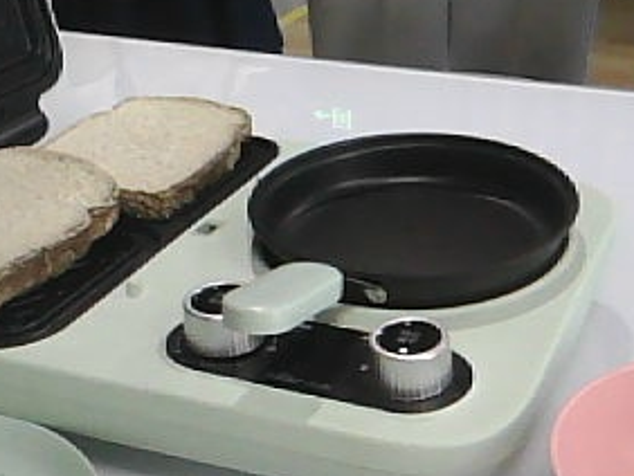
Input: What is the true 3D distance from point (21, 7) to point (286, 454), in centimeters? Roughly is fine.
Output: 38
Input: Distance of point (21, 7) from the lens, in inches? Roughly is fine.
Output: 27
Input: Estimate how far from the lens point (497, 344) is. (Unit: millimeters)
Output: 461
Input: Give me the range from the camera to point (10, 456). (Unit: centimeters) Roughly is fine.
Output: 49
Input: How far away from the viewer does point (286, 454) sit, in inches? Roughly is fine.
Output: 17
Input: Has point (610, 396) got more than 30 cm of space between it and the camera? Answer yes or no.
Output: yes
